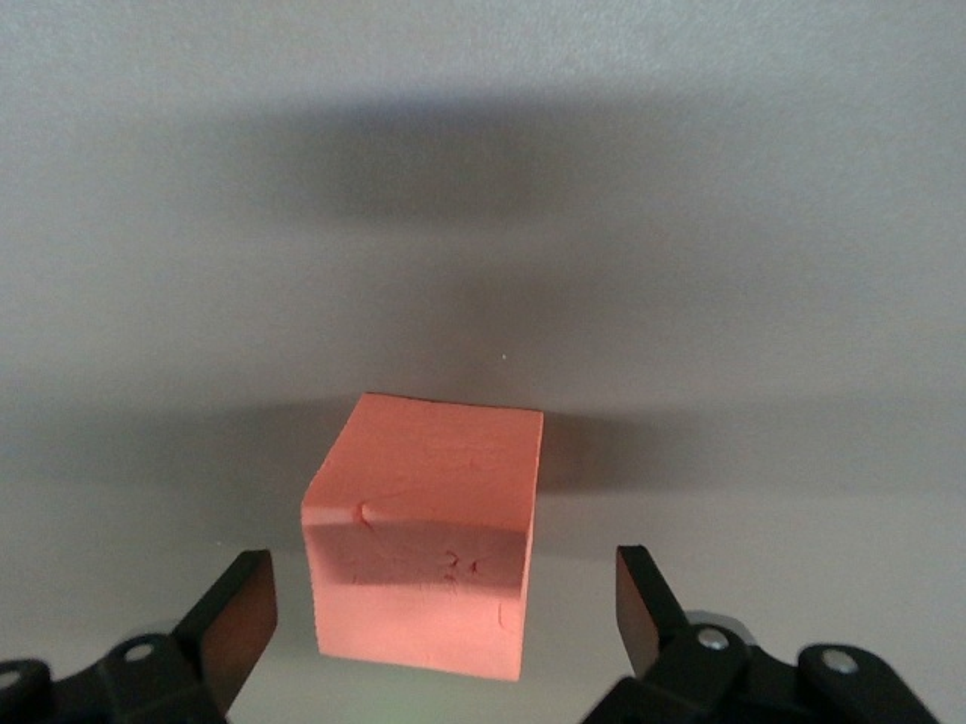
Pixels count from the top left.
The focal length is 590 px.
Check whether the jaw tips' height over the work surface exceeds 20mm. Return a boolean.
true
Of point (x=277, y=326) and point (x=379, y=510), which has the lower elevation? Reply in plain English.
Point (x=277, y=326) is lower.
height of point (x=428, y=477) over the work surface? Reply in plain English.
Its height is 35mm.
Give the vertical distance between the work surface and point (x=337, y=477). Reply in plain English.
It's 38mm up.
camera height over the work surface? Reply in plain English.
It's 161mm up.
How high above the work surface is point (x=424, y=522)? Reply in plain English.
Its height is 50mm.
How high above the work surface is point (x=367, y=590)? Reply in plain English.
Its height is 51mm.
